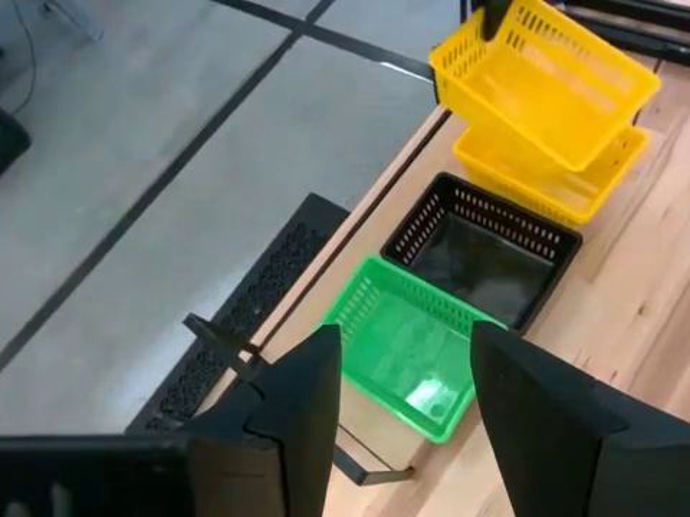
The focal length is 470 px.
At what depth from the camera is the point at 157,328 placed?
1630 mm

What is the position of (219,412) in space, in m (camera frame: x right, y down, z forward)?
(-0.018, 0.022, 0.066)

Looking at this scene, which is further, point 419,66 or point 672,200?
point 419,66

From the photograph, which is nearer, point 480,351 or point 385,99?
point 480,351

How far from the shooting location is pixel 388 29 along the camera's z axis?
1.97 metres

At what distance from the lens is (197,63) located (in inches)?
87.75

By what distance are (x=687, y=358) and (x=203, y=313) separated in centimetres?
142.0

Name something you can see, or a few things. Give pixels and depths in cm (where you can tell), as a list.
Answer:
- yellow basket (557, 171)
- black basket (485, 264): 48.8 cm
- green basket (410, 352): 46.2 cm

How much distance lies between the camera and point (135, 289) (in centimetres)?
173.4

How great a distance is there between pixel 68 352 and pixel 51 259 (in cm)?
45.6

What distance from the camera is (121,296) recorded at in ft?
5.69

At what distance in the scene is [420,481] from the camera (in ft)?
1.50

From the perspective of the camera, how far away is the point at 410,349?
46.4cm

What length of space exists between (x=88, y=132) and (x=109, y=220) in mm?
575

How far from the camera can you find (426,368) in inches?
17.83

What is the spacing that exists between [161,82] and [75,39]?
0.80m

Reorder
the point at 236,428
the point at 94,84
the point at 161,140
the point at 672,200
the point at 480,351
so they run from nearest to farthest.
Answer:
the point at 236,428 < the point at 480,351 < the point at 672,200 < the point at 161,140 < the point at 94,84

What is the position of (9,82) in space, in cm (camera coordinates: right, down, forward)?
(-180.3, -94.6, 255.2)
